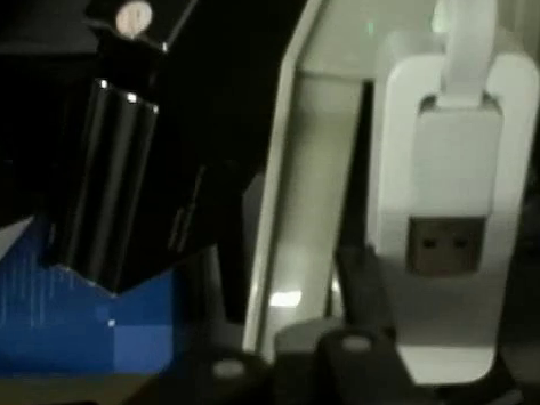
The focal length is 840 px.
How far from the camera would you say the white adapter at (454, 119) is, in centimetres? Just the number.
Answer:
14.5
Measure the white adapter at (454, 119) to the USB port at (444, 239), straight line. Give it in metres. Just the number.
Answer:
0.023
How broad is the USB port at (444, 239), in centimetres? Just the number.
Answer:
1.4
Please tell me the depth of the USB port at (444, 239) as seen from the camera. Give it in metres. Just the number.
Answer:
0.156
